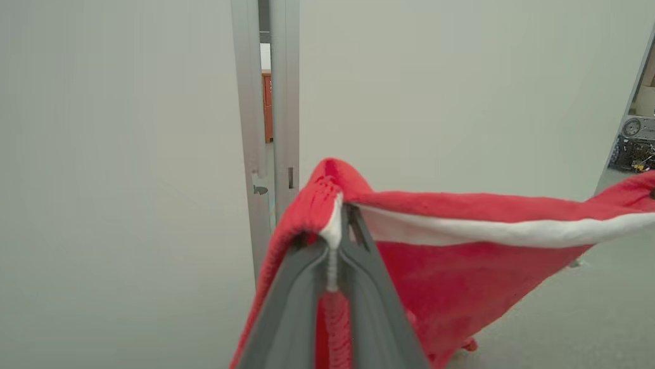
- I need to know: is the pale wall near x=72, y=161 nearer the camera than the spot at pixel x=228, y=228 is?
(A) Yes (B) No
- (A)
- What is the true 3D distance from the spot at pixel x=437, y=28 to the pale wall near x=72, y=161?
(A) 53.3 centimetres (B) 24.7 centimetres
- (A)
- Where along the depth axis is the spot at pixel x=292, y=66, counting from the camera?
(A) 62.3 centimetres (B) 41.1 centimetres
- (B)
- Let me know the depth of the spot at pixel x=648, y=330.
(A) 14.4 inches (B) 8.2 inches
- (A)
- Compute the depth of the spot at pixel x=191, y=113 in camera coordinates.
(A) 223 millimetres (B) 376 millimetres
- (B)
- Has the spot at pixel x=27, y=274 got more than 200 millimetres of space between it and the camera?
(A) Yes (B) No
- (A)
